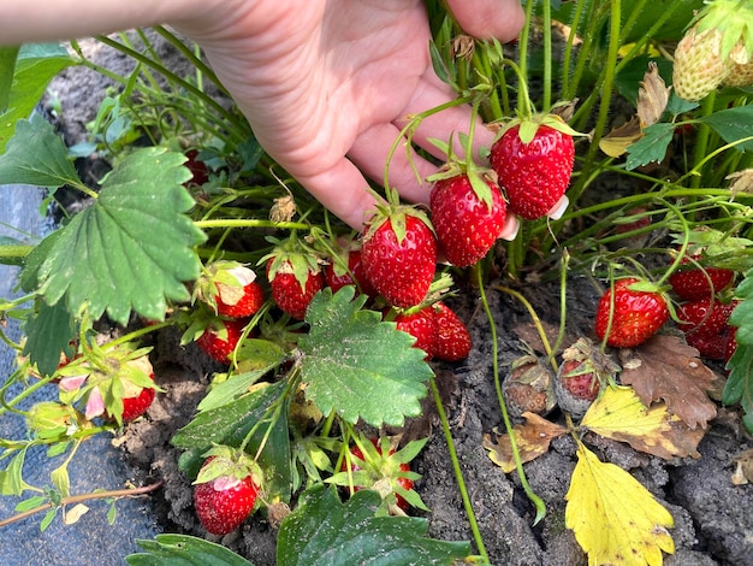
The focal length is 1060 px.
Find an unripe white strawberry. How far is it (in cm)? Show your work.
Pixel: (699, 64)
Endpoints: (691, 99), (707, 29)
Size in the image = sqrt((707 - 691)^2 + (99 - 29)^2) = 72 px
Physical size ≈ 2.3 cm
Depth = focal length * physical size / size in the image = 1060 * 2.3 / 72 = 33.9 cm
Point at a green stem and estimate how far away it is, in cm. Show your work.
Pixel: (504, 407)
Endpoints: (480, 272), (535, 523)
Size in the image = sqrt((535 - 480)^2 + (523 - 272)^2) = 257 px
Physical size ≈ 9.0 cm
Depth = focal length * physical size / size in the image = 1060 * 9.0 / 257 = 37.1 cm
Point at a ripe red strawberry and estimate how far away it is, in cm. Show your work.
Pixel: (534, 165)
Endpoints: (526, 218), (544, 117)
Size in the image = sqrt((544 - 526)^2 + (218 - 117)^2) = 103 px
Physical size ≈ 3.6 cm
Depth = focal length * physical size / size in the image = 1060 * 3.6 / 103 = 37.0 cm
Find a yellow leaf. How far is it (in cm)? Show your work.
Pixel: (641, 424)
Endpoints: (591, 406), (697, 446)
Size in the image = sqrt((697 - 591)^2 + (446 - 406)^2) = 113 px
Physical size ≈ 4.2 cm
Depth = focal length * physical size / size in the image = 1060 * 4.2 / 113 = 39.4 cm
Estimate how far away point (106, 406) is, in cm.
41.4
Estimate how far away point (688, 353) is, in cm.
39.8
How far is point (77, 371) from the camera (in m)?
0.41
